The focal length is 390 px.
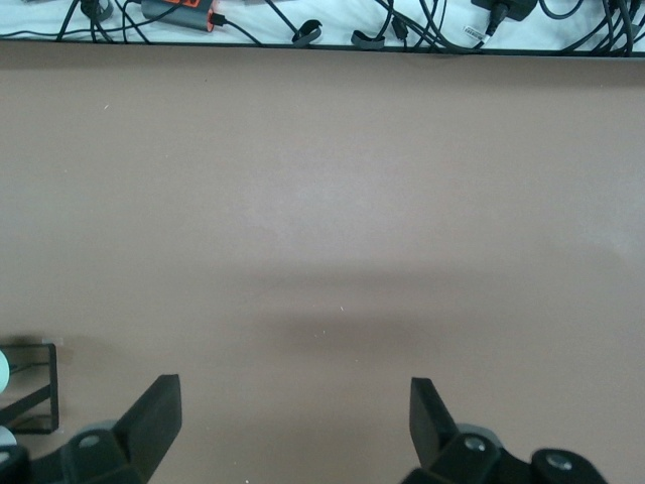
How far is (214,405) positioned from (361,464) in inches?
9.33

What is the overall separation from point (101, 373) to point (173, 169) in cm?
32.3

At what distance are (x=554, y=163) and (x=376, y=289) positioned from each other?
0.316 metres

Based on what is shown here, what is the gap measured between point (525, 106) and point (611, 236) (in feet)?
0.745

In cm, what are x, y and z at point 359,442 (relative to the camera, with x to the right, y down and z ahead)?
(5.1, 29.6, 57.9)

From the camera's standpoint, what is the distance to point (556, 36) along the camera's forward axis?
0.544 m

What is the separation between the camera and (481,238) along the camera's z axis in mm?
564

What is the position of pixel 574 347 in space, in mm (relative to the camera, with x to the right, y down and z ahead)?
(369, 153, 570)

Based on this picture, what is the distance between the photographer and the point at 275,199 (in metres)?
0.564

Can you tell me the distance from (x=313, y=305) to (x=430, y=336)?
0.582 ft

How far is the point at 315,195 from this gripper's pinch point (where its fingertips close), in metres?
0.420

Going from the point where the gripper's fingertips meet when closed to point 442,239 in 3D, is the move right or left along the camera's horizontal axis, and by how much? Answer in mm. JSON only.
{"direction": "right", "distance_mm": 181}

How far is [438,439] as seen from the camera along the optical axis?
113 millimetres

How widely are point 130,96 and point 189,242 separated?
0.228m

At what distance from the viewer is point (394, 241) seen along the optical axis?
56.5cm

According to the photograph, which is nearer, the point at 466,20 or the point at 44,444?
the point at 466,20

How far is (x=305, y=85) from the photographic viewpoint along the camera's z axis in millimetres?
557

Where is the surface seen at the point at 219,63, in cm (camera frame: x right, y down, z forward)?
(-15.2, -25.9, 55.6)

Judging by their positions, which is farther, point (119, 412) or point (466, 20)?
point (119, 412)

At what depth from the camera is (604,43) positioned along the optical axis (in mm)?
543

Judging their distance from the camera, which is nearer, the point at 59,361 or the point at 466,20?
the point at 466,20

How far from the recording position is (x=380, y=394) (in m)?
0.575

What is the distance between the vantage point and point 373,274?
567 millimetres

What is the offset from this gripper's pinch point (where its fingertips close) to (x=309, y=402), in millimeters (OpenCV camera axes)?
(-12, 176, 413)

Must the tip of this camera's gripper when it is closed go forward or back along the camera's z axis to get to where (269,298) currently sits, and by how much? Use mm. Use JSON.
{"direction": "forward", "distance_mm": 407}
